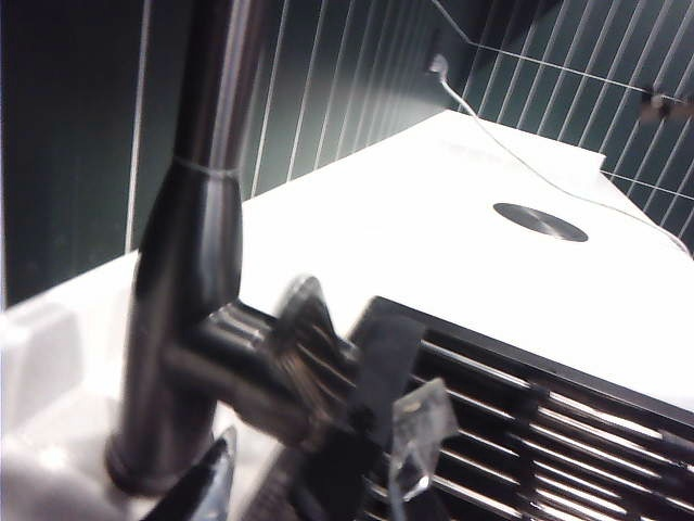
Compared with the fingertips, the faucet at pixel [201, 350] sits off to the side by 0.049 m to the left.
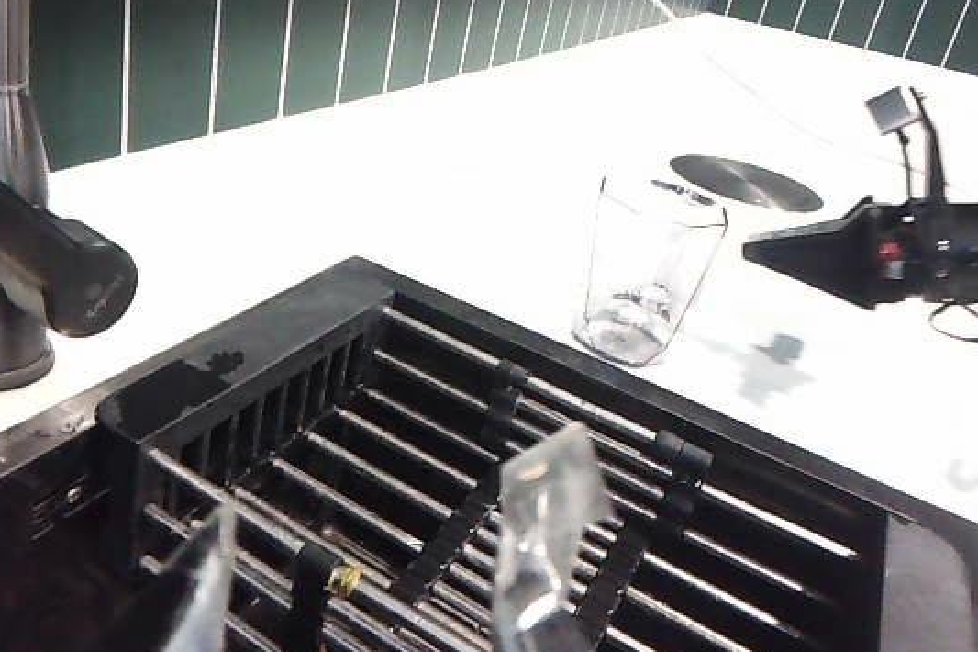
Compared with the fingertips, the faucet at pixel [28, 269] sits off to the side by 0.148 m to the left.
